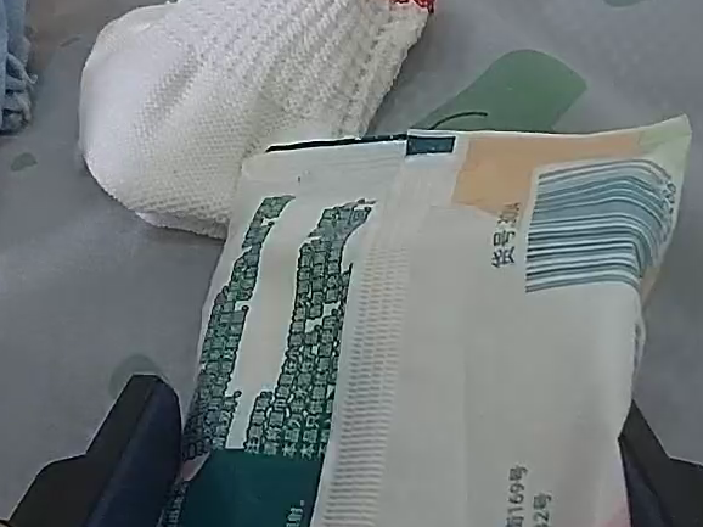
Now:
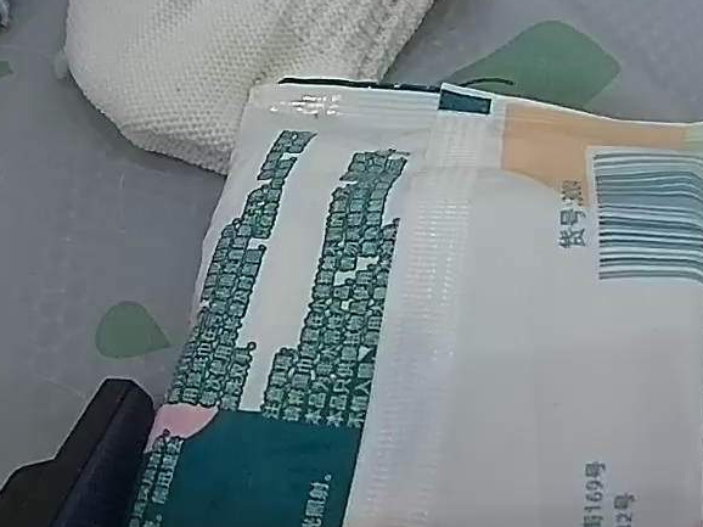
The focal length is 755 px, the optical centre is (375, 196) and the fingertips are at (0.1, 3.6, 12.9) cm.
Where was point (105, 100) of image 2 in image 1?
[114, 185]
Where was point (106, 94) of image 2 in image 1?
[115, 179]
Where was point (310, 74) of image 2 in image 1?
[293, 140]
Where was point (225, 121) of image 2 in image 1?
[221, 193]
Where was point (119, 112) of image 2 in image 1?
[127, 195]
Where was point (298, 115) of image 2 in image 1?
[281, 180]
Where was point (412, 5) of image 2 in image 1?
[387, 58]
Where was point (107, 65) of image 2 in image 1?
[114, 152]
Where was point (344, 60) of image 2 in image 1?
[324, 121]
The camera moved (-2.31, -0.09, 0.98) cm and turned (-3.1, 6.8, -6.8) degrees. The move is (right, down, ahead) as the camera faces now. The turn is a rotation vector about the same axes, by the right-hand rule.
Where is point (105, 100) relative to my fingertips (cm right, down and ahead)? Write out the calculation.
Match in image 1: (114, 185)
Lens distortion: significant, but it mostly cancels in the depth
Corrected for the turn = (114, 185) rotated by (3.1, -6.8, 6.8) degrees = (14, 104)
Disparity in x = 14 - 105 = -91 px
Pixels from centre = 14 - 375 = -361 px
Depth = (focal length * move right - pixels from centre * move ahead) / disparity = (755 * (-2.31) - (-361) * 0.98) / (-91) = (-1744.05 - (-353.78)) / (-91) = -1390.27 / (-91) = 15.3 cm
Right of the camera ≈ -5.8 cm
Down from the camera ≈ -2.0 cm
Offset = (right, down, depth) - fingertips = (-5.8, -2.0, 15.3) - (0.1, 3.6, 12.9) = (-5.9, -5.6, 2.4) cm
Between the fingers? no
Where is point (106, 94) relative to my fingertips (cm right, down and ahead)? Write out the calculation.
Match in image 1: (115, 179)
Lens distortion: significant, but it mostly cancels in the depth
Corrected for the turn = (115, 179) rotated by (3.1, -6.8, 6.8) degrees = (16, 98)
Disparity in x = 16 - 106 = -90 px
Pixels from centre = 16 - 375 = -359 px
Depth = (focal length * move right - pixels from centre * move ahead) / disparity = (755 * (-2.31) - (-359) * 0.98) / (-90) = (-1744.05 - (-351.82)) / (-90) = -1392.23 / (-90) = 15.5 cm
Right of the camera ≈ -5.8 cm
Down from the camera ≈ -2.2 cm
Offset = (right, down, depth) - fingertips = (-5.8, -2.2, 15.5) - (0.1, 3.6, 12.9) = (-5.9, -5.8, 2.6) cm
Between the fingers? no
